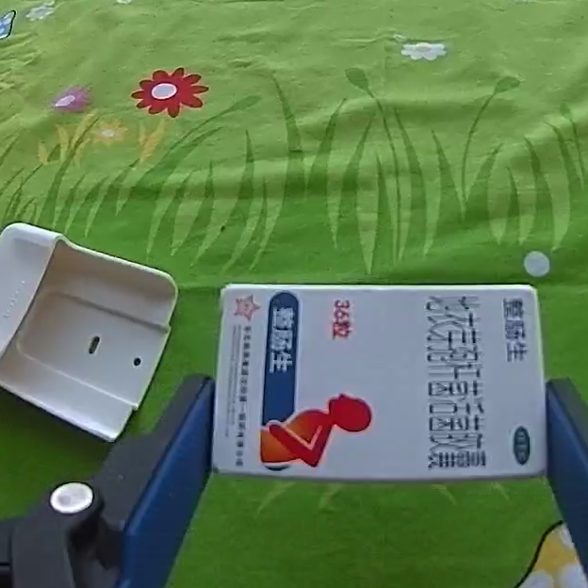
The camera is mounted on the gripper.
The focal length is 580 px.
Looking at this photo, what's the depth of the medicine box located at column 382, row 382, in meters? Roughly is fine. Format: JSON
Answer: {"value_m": 0.11}
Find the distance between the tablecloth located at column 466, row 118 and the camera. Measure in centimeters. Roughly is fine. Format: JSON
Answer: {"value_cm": 25}
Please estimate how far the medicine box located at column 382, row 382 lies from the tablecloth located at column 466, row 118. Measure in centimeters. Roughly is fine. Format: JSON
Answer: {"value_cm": 17}
